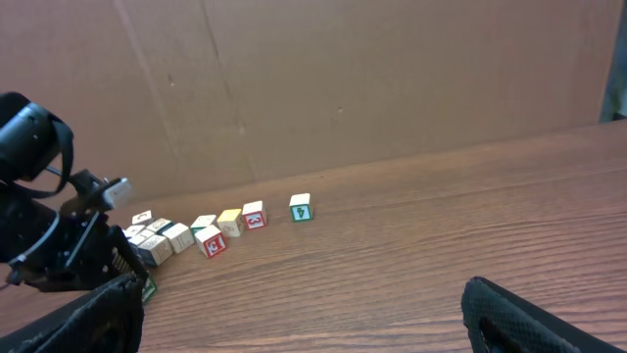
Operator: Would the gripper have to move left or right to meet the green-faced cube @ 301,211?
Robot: Left
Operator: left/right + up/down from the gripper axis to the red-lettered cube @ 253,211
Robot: 8.9 cm left, then 17.8 cm down
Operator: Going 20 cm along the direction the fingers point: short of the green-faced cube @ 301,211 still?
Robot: Yes
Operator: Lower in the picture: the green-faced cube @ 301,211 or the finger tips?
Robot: The finger tips
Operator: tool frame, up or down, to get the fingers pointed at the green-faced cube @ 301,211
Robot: Down
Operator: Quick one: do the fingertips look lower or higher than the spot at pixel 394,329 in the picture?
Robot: Higher
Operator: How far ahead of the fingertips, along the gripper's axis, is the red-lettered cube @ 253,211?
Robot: About 34.2 cm
